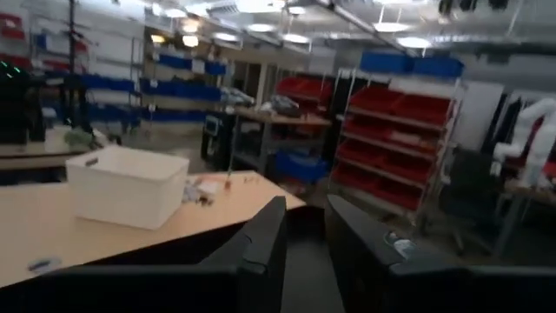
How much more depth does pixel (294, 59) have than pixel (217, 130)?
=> 1.42 m
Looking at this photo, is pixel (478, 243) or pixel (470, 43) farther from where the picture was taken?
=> pixel (470, 43)
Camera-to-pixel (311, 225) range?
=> 0.45 m
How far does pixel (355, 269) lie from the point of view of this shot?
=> 0.08 m
